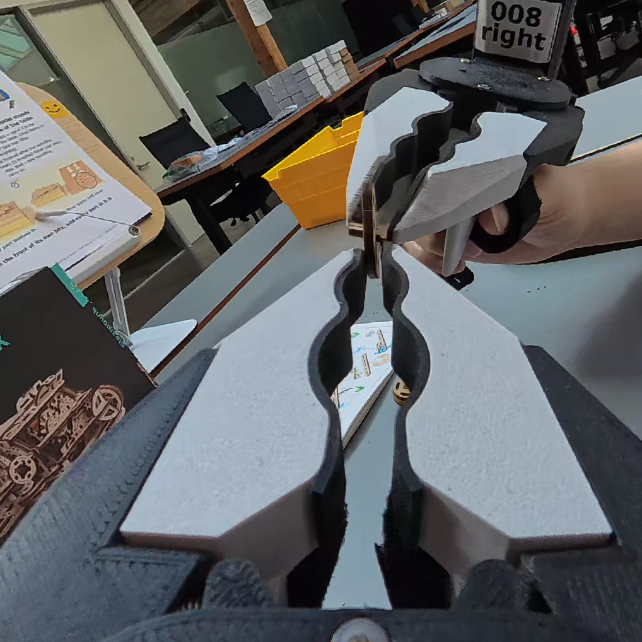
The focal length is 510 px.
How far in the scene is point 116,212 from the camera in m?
0.611

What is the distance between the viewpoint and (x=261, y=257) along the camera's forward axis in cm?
78.9

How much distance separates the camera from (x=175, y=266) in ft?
15.763

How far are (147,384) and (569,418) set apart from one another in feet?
1.364

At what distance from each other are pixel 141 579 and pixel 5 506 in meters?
0.360

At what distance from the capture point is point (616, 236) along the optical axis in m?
0.306

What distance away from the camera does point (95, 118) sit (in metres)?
4.869

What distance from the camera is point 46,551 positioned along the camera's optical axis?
69mm

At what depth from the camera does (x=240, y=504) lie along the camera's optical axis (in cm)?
7.1

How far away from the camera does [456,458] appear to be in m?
0.073

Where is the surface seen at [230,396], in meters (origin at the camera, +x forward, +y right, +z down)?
(0.088, -0.014, 0.012)

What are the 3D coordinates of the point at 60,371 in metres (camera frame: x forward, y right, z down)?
(0.399, -0.186, 0.034)

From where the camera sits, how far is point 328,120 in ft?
11.511

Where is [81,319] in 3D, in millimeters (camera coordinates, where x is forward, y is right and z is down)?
(415, -179, -4)
